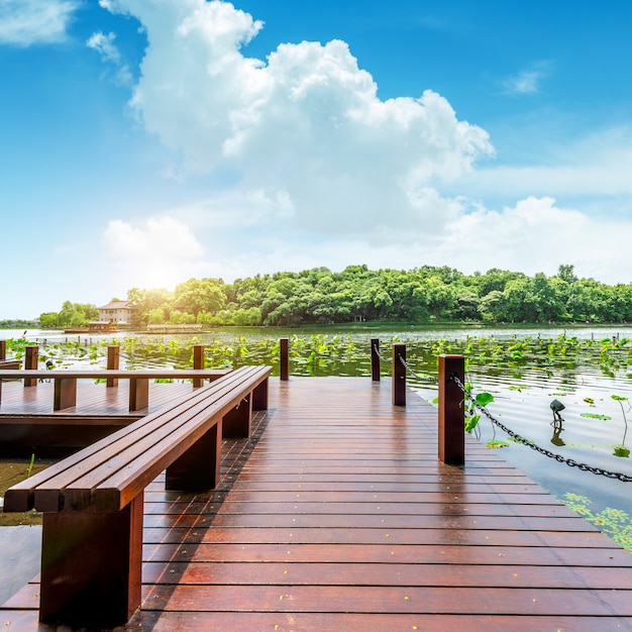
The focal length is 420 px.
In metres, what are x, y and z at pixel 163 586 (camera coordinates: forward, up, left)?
(1.70, -1.08, 0.61)

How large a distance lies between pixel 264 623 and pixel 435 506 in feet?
4.35

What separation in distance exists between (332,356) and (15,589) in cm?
1371

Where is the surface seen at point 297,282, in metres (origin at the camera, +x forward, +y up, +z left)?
(70.44, 5.61, 3.10)

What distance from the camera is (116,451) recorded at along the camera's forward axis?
5.72ft

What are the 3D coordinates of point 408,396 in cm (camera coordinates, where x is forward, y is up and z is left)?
(621, -118, -135)

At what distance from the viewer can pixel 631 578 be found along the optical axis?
1782 mm

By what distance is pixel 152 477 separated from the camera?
5.31ft

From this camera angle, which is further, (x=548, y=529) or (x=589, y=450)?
(x=589, y=450)

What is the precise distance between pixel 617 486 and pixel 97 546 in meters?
5.03

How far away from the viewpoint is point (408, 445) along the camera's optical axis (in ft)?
12.3

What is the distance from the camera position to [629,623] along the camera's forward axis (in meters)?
1.52

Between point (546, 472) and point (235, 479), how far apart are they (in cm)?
380

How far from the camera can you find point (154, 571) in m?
1.80

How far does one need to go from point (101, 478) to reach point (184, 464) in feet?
4.69

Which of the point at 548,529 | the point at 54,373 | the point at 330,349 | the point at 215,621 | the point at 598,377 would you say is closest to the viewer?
the point at 215,621

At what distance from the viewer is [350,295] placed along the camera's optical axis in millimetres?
60781

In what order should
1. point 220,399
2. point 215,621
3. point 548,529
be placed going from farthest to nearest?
1. point 220,399
2. point 548,529
3. point 215,621

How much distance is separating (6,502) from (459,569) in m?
1.72

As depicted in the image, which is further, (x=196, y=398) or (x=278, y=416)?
(x=278, y=416)

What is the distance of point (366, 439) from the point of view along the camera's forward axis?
396 cm

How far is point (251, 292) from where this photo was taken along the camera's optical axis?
6869 centimetres

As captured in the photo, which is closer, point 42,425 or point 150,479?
point 150,479
